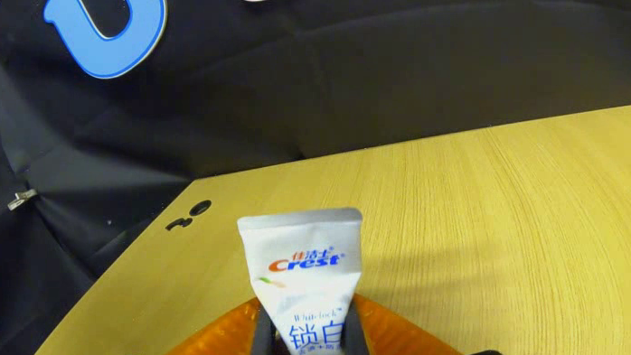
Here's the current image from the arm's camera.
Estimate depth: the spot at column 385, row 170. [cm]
43.8 centimetres
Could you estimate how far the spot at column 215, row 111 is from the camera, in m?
0.488 metres
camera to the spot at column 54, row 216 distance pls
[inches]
23.3 inches
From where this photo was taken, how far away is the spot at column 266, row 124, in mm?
501 millimetres
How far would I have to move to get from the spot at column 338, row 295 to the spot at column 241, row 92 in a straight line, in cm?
42.2 centimetres
